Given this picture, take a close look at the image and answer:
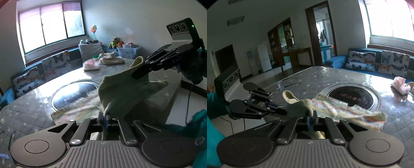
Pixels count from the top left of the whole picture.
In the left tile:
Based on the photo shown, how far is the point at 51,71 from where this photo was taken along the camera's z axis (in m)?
1.649

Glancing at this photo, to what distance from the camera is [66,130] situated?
7.6 centimetres

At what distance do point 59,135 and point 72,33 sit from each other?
10.506 feet

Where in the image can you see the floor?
[191, 95]

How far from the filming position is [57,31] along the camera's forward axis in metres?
2.184

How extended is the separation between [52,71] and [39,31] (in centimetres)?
150.9

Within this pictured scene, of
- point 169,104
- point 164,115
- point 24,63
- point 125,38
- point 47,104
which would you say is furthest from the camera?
point 125,38

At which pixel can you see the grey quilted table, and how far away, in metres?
(23, 116), 0.339 metres

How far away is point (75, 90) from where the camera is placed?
18.71 inches

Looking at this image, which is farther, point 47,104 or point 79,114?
point 47,104

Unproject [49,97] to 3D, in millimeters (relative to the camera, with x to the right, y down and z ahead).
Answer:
(-295, 33, 460)

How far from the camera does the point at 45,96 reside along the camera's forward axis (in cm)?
47.0

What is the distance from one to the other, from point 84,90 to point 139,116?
28.8 centimetres

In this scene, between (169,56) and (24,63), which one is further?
(24,63)

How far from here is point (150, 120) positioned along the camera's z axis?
26.2 cm

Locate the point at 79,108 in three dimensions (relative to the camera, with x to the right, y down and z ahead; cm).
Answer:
(-9.1, 6.4, 34.9)

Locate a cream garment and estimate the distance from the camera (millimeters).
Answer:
(111, 59), 773 millimeters

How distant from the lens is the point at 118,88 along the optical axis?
16.9 cm

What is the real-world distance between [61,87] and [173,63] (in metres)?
0.554

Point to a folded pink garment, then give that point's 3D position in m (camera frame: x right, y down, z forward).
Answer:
(91, 64), at (-0.091, -0.191, 0.677)

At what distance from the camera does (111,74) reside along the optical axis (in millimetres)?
584
